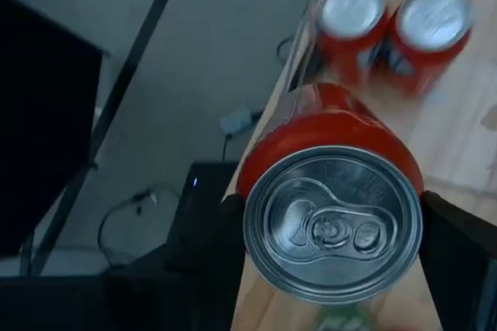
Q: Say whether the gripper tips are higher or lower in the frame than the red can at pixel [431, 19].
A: In the frame, the gripper tips appear lower than the red can at pixel [431, 19].
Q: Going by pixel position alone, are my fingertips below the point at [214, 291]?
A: No.
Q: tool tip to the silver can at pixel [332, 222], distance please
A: It measures 1.6 cm.
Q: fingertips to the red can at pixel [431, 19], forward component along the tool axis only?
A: 17.1 cm.
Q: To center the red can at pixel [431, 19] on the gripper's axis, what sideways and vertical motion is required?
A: Correction is 9.7 cm right and 7.0 cm up.
